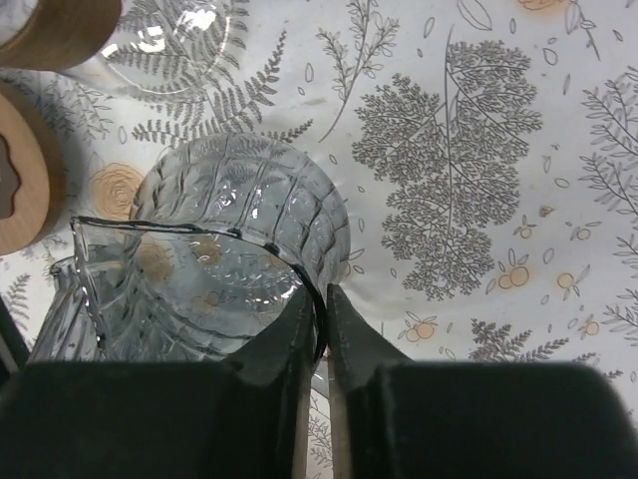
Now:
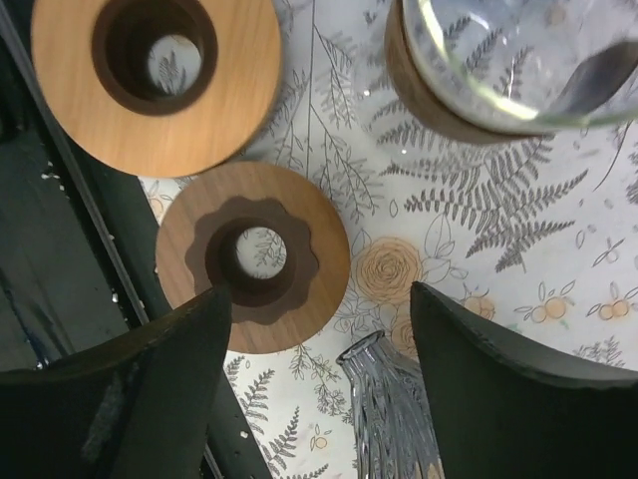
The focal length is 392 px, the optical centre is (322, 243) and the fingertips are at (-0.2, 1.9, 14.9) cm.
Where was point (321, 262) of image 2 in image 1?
[22, 177]
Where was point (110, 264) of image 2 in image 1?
out of view
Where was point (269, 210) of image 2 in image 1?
out of view
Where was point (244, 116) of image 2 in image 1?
out of view
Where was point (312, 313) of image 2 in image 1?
[21, 226]
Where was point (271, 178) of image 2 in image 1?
out of view
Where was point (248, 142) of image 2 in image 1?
out of view
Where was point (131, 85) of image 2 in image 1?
out of view
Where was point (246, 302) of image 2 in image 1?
out of view
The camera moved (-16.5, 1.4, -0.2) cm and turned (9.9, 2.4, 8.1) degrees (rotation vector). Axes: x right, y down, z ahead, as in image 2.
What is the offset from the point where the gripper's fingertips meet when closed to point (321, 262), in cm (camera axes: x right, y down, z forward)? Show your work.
Same point in image 1: (22, 177)
Lens distortion: small
Without the rotation = (22, 177) rotated by (-9.9, -2.4, -8.1) degrees = (-5, 289)
Shift in x = -5 - 321 = -326 px
Pixels from centre = -5 - 322 = -327 px
Depth = (focal length * move right - pixels from centre * move ahead) / shift = (392 * (-16.5) - (-327) * (-0.2)) / (-326) = (-6468 - 65.4) / (-326) = -6533.4 / (-326) = 20.0 cm
Right of the camera = (x - centre x) * depth / focal length = (321 - 322) * 20.0 / 392 = -0.1 cm
Down from the camera = (y - centre y) * depth / focal length = (262 - 243) * 20.0 / 392 = 1.0 cm
Offset = (right, down, depth) - fingertips = (-0.1, 1.0, 20.0) - (-0.2, 1.9, 14.9) = (0.1, -0.9, 5.1) cm
Would closing now pinch that exact spot? no
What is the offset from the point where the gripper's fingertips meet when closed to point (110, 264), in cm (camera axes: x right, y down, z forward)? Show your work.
Same point in image 1: out of view, so can't triangulate
Depth by eye ~ 23.4 cm
Right of the camera ~ -12.8 cm
Down from the camera ~ 1.3 cm
Offset = (right, down, depth) - fingertips = (-12.8, 1.3, 23.4) - (-0.2, 1.9, 14.9) = (-12.6, -0.6, 8.5) cm
Would closing now pinch that exact spot? no
